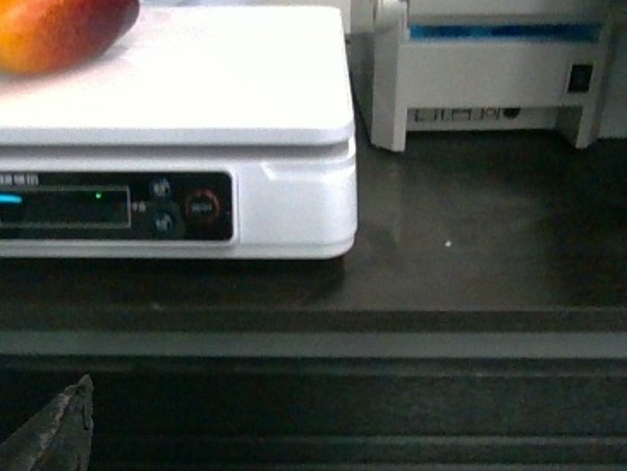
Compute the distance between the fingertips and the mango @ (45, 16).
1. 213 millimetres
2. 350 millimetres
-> 2
